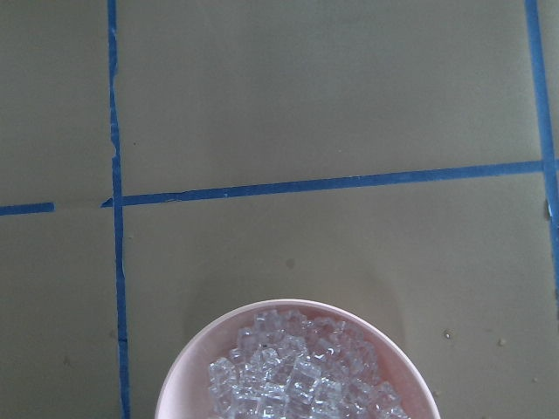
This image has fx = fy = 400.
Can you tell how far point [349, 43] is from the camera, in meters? 0.384 m
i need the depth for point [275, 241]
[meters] 0.386 m
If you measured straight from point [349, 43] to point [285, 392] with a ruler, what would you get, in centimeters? 31.7 cm
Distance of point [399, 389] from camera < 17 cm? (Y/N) N
